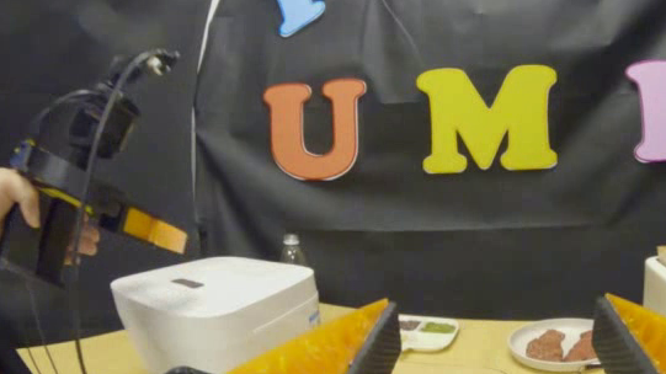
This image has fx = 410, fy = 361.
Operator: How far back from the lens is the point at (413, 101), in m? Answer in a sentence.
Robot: From the lens, the point at (413, 101) is about 1.010 metres away.
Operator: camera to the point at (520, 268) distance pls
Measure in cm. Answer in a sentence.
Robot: The z-distance from the camera to the point at (520, 268) is 90.3 centimetres.
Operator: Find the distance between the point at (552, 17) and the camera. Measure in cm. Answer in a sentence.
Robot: In this image, the depth of the point at (552, 17) is roughly 82.4 centimetres.
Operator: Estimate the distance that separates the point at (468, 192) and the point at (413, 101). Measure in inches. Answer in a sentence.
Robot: A straight line from the point at (468, 192) to the point at (413, 101) would be 12.2 inches long.
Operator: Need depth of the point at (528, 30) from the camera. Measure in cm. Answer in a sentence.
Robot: The point at (528, 30) appears at a camera distance of 85.5 centimetres.
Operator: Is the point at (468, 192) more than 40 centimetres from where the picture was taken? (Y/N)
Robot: Y
